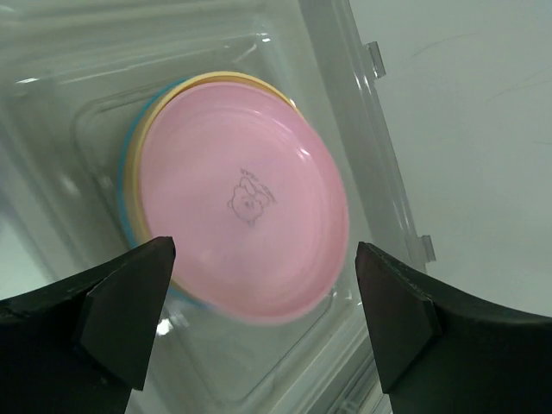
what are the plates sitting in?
they're stacked inside a clear plastic bin.

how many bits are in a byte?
eight bits

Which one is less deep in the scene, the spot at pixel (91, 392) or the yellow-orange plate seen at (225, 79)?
spot at pixel (91, 392)

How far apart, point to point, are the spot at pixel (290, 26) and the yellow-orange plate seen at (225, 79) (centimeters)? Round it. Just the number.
14

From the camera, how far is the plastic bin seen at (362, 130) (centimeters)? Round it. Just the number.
46

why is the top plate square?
it isn't square, the top plate is round.

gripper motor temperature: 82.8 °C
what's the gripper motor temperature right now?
82.8 °c

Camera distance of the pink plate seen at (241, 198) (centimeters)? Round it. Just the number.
28

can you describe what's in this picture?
a gripper's two black fingers are over a clear plastic container holding a stack of plates, with a pink one that has a little cartoon animal on it at the top.

